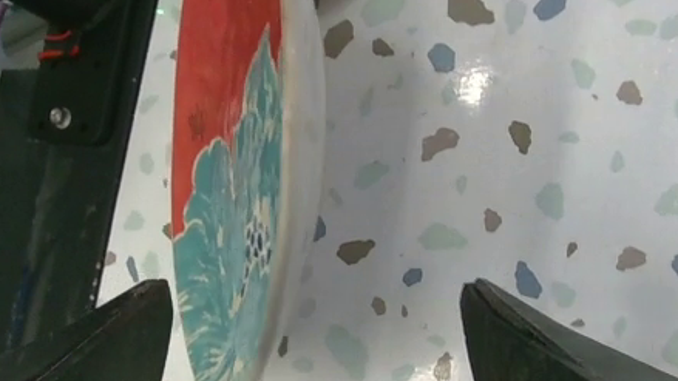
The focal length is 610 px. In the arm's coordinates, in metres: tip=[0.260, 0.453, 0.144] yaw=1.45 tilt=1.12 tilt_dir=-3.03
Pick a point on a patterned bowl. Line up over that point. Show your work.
Patterned bowl: at (250, 65)
Where the gripper would land: (447, 314)
Offset right in the image ≈ -0.042 m
Offset up in the image ≈ 0.084 m
Image right, in the arm's axes = (cos(yaw), sin(yaw)) = (cos(1.45), sin(1.45)) = (0.121, 0.993)
Image up, in the arm's axes = (-sin(yaw), cos(yaw)) = (-0.993, 0.121)
Move = offset right · image right + offset up · image up = -0.042 · (0.121, 0.993) + 0.084 · (-0.993, 0.121) = (-0.088, -0.032) m
Goal = tip + move = (0.260, 0.453) + (-0.088, -0.032) = (0.172, 0.421) m
Distance to move = √((-0.088)² + (-0.032)²) = 0.094 m
Lined up before the move (within 0.02 m)? 0.094 ≥ 0.02, so no
